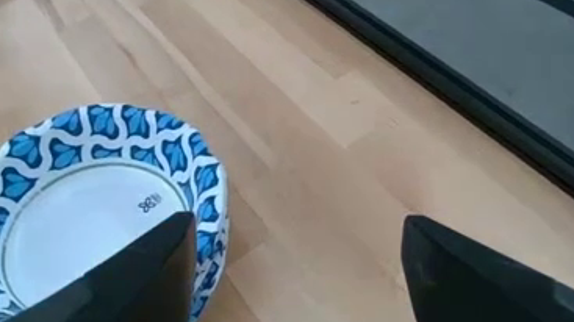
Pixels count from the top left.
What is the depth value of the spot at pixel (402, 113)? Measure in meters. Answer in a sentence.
Looking through the camera, the spot at pixel (402, 113) is about 0.455 meters away.
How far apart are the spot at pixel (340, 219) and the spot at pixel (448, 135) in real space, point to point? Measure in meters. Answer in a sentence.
The real-world distance between the spot at pixel (340, 219) and the spot at pixel (448, 135) is approximately 0.122 meters.
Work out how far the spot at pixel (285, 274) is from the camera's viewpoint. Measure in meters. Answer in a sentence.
In this image, the depth of the spot at pixel (285, 274) is roughly 0.370 meters.
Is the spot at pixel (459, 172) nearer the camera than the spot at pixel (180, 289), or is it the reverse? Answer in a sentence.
Comparing how far the spot at pixel (459, 172) and the spot at pixel (180, 289) are from the camera, the nearer is the spot at pixel (180, 289).
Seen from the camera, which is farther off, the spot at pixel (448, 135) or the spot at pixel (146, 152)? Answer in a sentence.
Checking the spot at pixel (448, 135) against the spot at pixel (146, 152), the farther from the camera turns out to be the spot at pixel (448, 135).
